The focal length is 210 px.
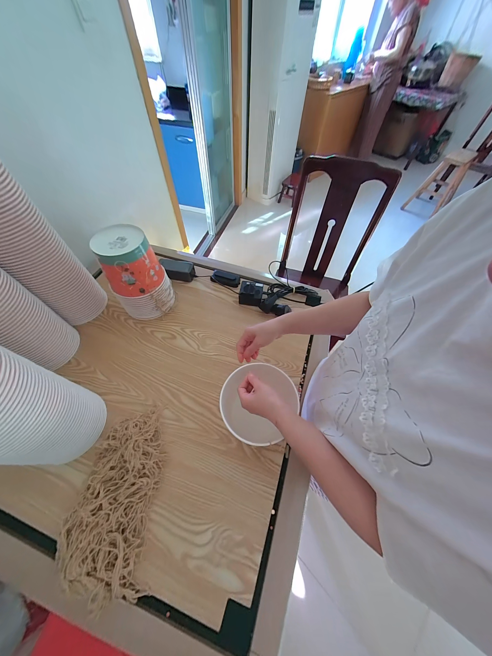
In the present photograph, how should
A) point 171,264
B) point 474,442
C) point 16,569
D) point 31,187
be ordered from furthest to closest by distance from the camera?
point 31,187
point 171,264
point 16,569
point 474,442

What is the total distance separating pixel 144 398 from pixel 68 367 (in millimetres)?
256

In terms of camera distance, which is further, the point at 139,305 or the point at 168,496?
the point at 139,305

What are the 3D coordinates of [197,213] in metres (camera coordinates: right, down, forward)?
(-0.554, -1.317, 2.450)

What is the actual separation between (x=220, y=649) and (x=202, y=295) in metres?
0.779

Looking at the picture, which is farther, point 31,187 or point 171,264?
point 31,187

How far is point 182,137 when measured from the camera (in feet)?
5.929

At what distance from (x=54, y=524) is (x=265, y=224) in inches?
99.14

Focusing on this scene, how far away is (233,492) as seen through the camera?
461 millimetres

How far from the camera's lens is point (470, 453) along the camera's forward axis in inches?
6.51

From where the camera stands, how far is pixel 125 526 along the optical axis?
40.7 cm

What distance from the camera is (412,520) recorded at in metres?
0.202

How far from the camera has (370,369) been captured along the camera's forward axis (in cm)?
28.9

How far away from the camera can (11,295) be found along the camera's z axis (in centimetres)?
47.3

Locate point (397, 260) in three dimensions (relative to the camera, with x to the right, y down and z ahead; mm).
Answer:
(229, -102, 321)

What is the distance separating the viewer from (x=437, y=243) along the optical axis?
26.0 cm

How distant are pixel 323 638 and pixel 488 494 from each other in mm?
1287

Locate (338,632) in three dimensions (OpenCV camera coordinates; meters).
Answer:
(0.366, 1.206, 0.843)

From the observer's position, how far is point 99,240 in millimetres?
529

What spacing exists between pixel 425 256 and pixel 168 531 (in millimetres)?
647

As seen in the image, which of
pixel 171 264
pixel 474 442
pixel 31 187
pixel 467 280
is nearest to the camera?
pixel 474 442

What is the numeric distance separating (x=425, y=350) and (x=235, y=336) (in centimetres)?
50.2

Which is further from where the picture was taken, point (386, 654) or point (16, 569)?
point (386, 654)
